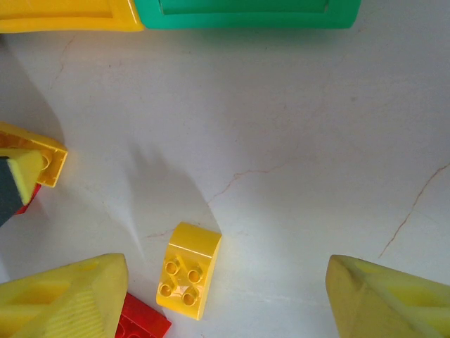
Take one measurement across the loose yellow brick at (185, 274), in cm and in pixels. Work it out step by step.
Physical size ≈ 5.8 cm
Edges: (177, 312), (197, 226)
Size in pixels = √((197 - 177)² + (312 - 226)²) = 88 px
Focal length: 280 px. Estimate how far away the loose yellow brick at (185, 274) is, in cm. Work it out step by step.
Depth = focal length · physical size / size in pixels = 280 · 5.8 / 88 = 18.5 cm
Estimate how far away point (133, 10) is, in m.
0.152
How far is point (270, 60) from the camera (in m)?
0.180
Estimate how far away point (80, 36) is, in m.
0.212
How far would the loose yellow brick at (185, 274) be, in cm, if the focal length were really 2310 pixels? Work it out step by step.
Depth = focal length · physical size / size in pixels = 2310 · 5.8 / 88 = 152.2 cm
